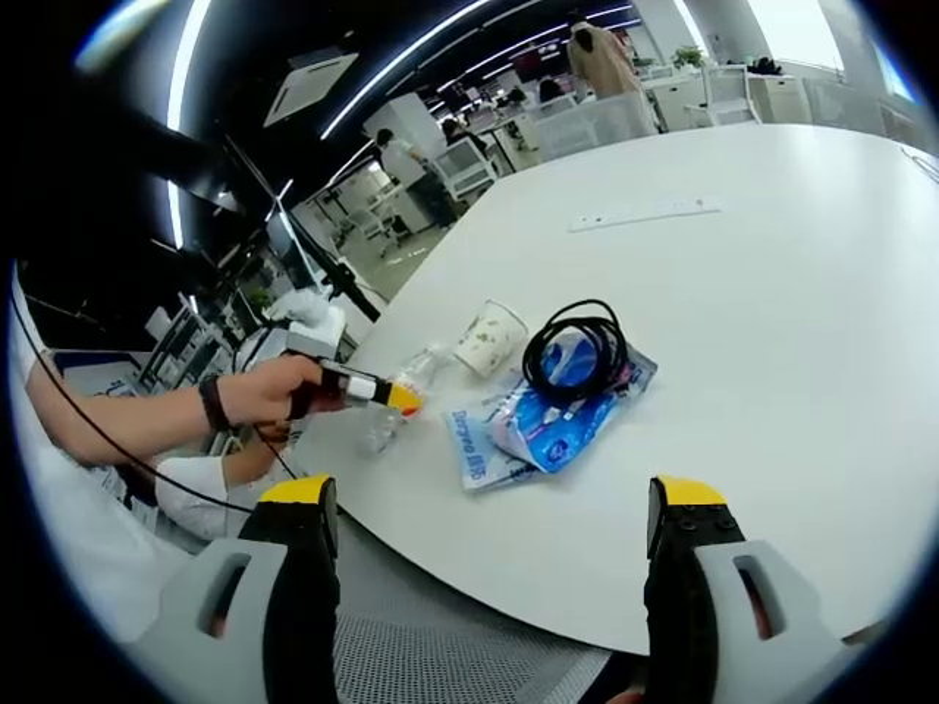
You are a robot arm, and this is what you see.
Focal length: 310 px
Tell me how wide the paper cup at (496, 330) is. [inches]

2 inches, roughly.

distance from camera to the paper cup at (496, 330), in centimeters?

That's 36 centimeters.

